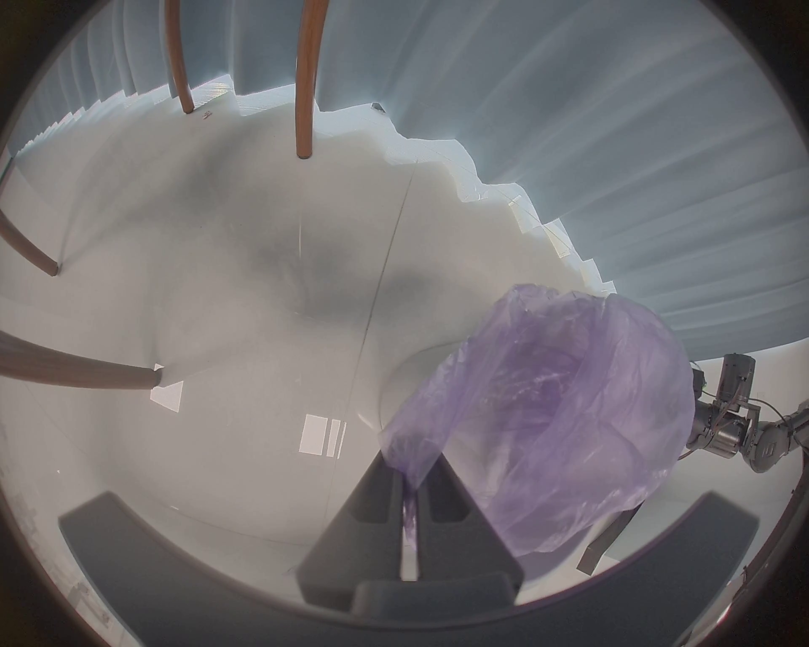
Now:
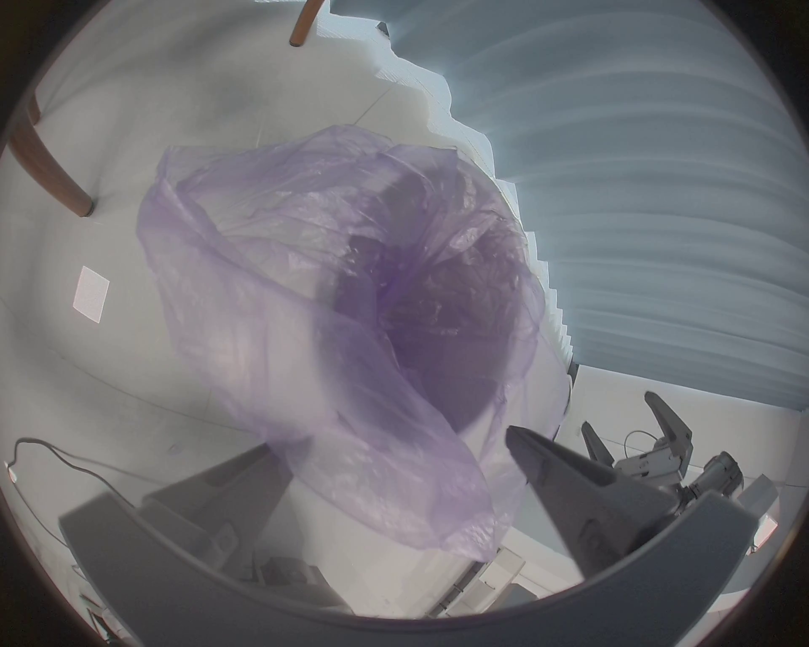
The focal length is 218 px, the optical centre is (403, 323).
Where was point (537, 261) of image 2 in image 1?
[602, 284]
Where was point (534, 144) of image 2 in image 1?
[569, 175]
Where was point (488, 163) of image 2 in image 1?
[529, 209]
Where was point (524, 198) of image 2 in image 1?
[574, 229]
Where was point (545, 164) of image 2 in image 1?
[587, 194]
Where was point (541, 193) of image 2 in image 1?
[589, 219]
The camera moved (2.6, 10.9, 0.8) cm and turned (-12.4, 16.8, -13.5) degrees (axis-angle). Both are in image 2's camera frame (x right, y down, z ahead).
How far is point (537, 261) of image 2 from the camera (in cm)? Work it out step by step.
In image 1: (602, 284)
Lens distortion: too large to triangulate
Depth by eye ≈ 80.0 cm
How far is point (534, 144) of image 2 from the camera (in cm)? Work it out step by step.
In image 1: (569, 175)
Lens distortion: too large to triangulate
Depth by eye ≈ 40.3 cm
